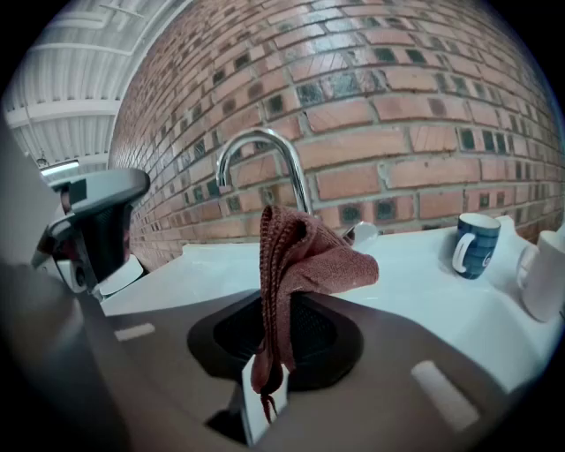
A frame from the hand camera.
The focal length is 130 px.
1. So how far away from us is the point at column 338, row 198 in this picture (centimeters)? No need to be exact.
23 centimetres
2. depth of the faucet
Measure in centimeters. No need to be exact.
17 centimetres
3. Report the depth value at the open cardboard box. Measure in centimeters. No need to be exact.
not found
